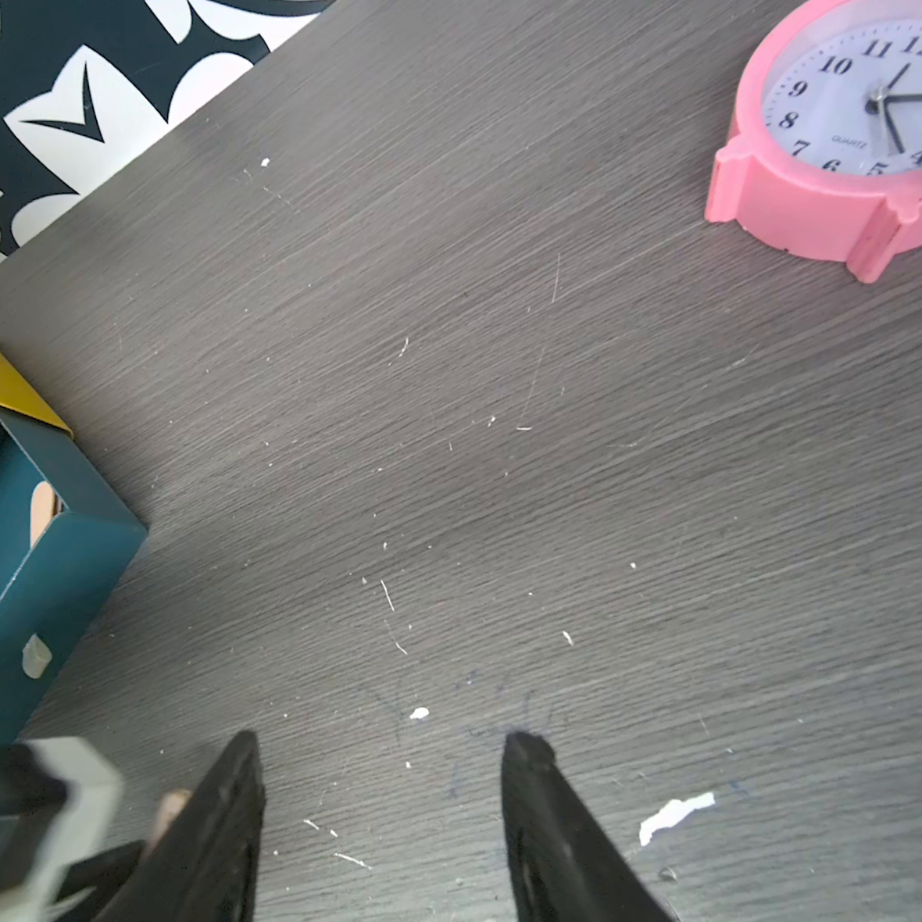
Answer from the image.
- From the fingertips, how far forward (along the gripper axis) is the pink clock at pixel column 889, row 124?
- Around 175 millimeters forward.
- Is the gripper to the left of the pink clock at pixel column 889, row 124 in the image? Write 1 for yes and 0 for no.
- 1
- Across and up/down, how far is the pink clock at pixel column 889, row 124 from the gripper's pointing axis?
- Move 190 millimeters right and 105 millimeters up.
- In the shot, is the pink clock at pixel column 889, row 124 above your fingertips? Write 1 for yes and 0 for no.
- 1.
